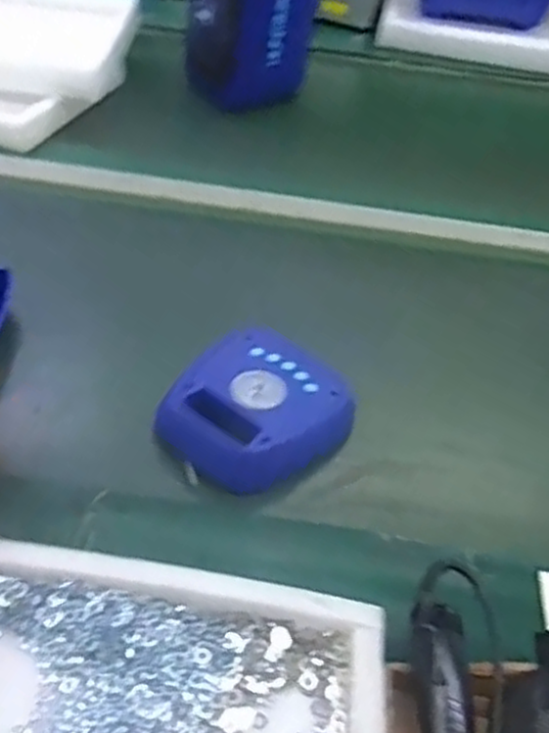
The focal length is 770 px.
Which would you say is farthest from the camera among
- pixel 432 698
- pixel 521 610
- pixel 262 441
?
pixel 262 441

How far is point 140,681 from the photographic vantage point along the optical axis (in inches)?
20.95

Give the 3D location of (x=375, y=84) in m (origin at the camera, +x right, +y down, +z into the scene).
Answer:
(0.183, -0.518, 1.501)

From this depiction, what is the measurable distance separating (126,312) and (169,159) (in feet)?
1.513

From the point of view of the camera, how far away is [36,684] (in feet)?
1.715

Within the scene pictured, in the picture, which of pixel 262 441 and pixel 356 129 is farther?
pixel 356 129

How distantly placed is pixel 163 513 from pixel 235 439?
9.3cm

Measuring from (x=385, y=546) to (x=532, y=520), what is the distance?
0.151 m

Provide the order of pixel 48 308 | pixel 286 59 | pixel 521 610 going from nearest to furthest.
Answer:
pixel 521 610 < pixel 48 308 < pixel 286 59

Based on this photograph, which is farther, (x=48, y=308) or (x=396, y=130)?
(x=396, y=130)

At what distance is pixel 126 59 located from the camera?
49.43 inches

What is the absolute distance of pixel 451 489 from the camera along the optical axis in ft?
2.472

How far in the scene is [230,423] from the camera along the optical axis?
0.707 metres

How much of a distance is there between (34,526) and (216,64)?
797 millimetres

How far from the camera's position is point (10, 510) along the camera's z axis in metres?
0.624

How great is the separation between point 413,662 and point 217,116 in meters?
1.034

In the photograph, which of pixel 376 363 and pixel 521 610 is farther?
pixel 376 363

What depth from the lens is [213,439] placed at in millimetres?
709

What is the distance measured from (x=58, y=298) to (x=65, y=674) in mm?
449

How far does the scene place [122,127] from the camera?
1203 mm

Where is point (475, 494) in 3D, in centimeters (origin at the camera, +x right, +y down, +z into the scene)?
(19.1, 12.3, 75.2)

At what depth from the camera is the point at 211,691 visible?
0.538 metres

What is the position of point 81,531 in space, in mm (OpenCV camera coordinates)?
(-165, 141, 644)
